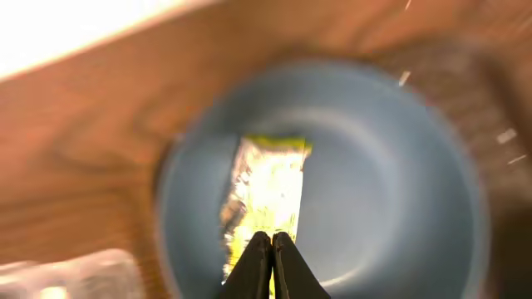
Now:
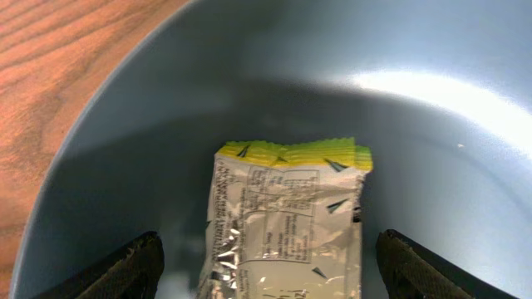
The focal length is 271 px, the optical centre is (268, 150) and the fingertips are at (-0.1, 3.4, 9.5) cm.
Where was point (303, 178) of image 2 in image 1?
[280, 151]
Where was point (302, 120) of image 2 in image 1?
[282, 129]
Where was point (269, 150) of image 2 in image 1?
[265, 139]
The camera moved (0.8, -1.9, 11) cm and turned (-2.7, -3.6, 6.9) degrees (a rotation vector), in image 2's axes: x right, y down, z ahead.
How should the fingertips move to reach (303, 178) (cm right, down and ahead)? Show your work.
In image 1: (280, 151)
Lens distortion: small
Without the rotation = (280, 151) rotated by (2.7, 3.6, -6.9) degrees = (296, 136)
Disparity in y = 136 − 178 = -42 px
Pixels from centre = 136 − 150 = -14 px
Depth = (focal length × move down − pixels from centre × move ahead) / disparity = (271 × (-1.9) − (-14) × 11) / (-42) = (-514.9 − (-154)) / (-42) = -360.9 / (-42) = 8.6 cm
Right of the camera = (x − centre x) × depth / focal length = (303 − 268) × 8.6 / 271 = 1.1 cm
Down from the camera = (y − centre y) × depth / focal length = (178 − 150) × 8.6 / 271 = 0.9 cm
Offset = (right, down, depth) − fingertips = (1.1, 0.9, 8.6) − (-0.1, 3.4, 9.5) = (1.2, -2.5, -0.9) cm
Would closing now pinch that exact spot? no
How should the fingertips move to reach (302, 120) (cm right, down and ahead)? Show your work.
In image 1: (282, 129)
Lens distortion: small
Without the rotation = (282, 129) rotated by (2.7, 3.6, -6.9) degrees = (296, 113)
Disparity in y = 113 − 120 = -7 px, too small to triangulate
Estimated depth ≈ 10.1 cm
Right of the camera = (x − centre x) × depth / focal length = (302 − 268) × 10.1 / 271 = 1.3 cm
Down from the camera = (y − centre y) × depth / focal length = (120 − 150) × 10.1 / 271 = -1.1 cm
Offset = (right, down, depth) − fingertips = (1.3, -1.1, 10.1) − (-0.1, 3.4, 9.5) = (1.4, -4.5, 0.6) cm
Would closing now pinch that exact spot? no
